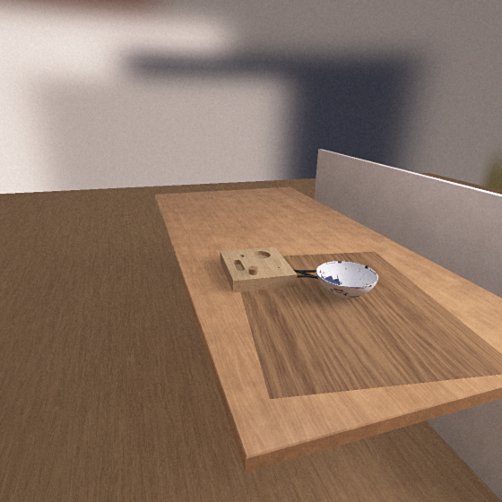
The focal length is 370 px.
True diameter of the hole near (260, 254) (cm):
5.4
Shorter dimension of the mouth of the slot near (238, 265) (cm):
2.1
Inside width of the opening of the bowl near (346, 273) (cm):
13.8
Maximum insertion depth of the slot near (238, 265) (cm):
1.3
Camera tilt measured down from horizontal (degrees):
22
